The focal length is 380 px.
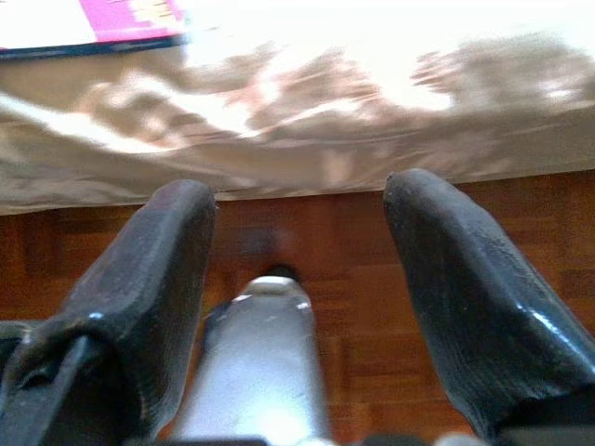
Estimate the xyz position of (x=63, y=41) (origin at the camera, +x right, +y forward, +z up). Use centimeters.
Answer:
(-14.8, 23.9, 11.4)

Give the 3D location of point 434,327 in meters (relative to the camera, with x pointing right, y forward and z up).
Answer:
(0.028, 0.076, -0.022)

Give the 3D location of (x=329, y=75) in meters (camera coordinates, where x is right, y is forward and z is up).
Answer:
(0.025, 0.274, 0.105)

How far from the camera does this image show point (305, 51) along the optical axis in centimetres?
26.6

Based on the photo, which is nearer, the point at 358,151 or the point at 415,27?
the point at 415,27

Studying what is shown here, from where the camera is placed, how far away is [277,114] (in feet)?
0.935

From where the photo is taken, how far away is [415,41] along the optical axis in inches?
10.64

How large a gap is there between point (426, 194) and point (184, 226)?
50mm

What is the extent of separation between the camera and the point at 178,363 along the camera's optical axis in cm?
7.1

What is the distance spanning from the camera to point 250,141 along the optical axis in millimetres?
300

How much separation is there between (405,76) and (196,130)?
163mm

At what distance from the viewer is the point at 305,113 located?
0.942 feet

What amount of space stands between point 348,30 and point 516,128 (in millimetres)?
181

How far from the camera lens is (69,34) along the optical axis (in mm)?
238

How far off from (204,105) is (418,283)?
0.234 meters

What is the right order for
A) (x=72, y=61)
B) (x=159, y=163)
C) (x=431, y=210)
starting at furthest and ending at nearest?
(x=159, y=163), (x=72, y=61), (x=431, y=210)

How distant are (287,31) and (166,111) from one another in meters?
0.103

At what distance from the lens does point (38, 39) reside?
0.237 m

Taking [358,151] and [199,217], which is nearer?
[199,217]

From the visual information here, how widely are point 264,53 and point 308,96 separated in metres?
0.043

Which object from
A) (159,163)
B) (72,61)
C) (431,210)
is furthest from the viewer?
(159,163)

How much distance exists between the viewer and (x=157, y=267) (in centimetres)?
6.1

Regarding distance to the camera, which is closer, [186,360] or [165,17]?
[186,360]
